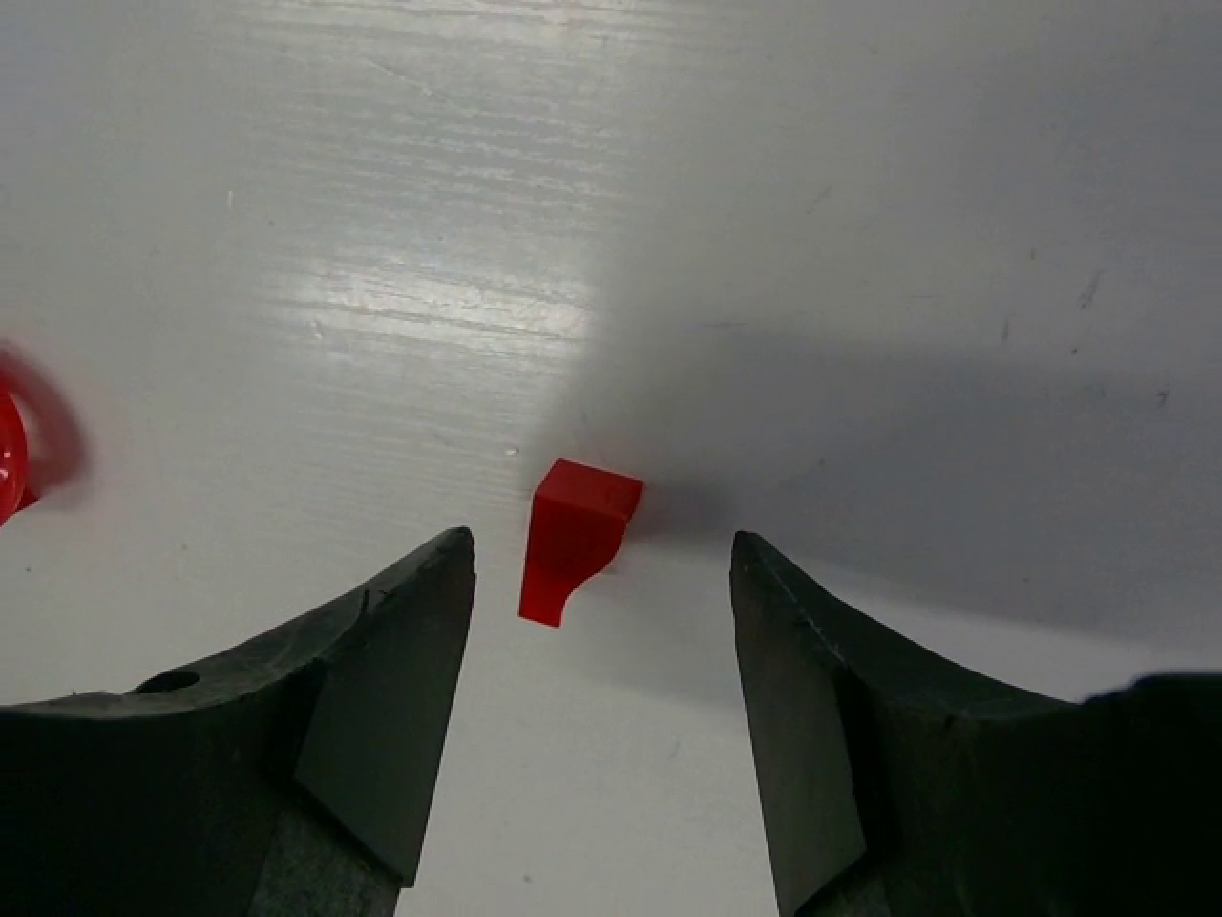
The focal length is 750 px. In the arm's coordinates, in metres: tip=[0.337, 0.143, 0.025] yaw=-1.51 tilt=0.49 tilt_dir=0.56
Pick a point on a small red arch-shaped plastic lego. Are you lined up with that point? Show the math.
Small red arch-shaped plastic lego: at (583, 507)
Where the gripper would land: (599, 548)
Gap right in the picture ≈ -0.003 m
Gap up in the picture ≈ 0.009 m
Picture right, in the arm's axes = (cos(yaw), sin(yaw)) = (cos(-1.51), sin(-1.51)) = (0.061, -0.998)
Picture up, in the arm's axes = (-sin(yaw), cos(yaw)) = (0.998, 0.061)
Move = gap right × picture right + gap up × picture up = -0.003 × (0.061, -0.998) + 0.009 × (0.998, 0.061) = (0.009, 0.004) m
Goal = tip + move = (0.337, 0.143) + (0.009, 0.004) = (0.346, 0.147) m
Length of the move = √(0.009² + 0.004²) = 0.010 m
Lined up (within 0.02 m)? 0.010 < 0.02, so yes
